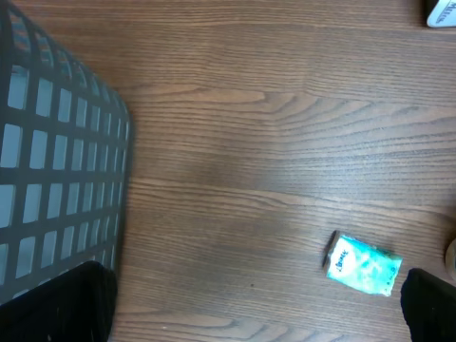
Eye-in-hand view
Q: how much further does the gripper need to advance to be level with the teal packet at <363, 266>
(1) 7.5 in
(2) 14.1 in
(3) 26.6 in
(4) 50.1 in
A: 1
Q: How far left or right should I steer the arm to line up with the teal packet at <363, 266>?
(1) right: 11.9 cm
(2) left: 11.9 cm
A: 1
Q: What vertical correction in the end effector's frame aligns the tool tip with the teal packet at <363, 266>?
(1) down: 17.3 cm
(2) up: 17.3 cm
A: 1
